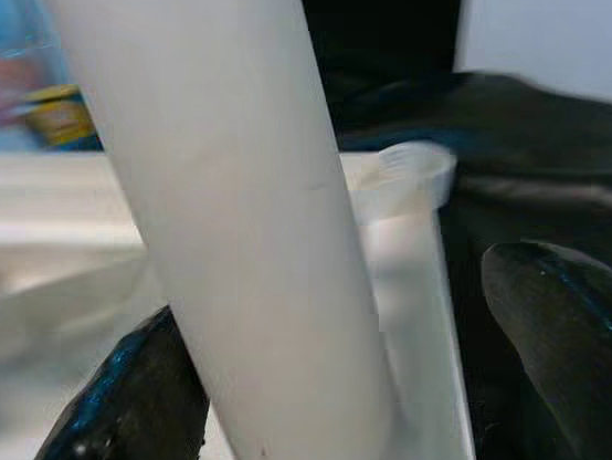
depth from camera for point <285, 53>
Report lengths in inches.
around 2.6in
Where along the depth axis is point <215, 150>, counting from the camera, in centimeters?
around 6.2cm
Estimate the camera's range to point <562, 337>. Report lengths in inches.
around 2.8in
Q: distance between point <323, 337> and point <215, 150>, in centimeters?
around 3.3cm
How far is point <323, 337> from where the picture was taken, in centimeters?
around 7.0cm
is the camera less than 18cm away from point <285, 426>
yep
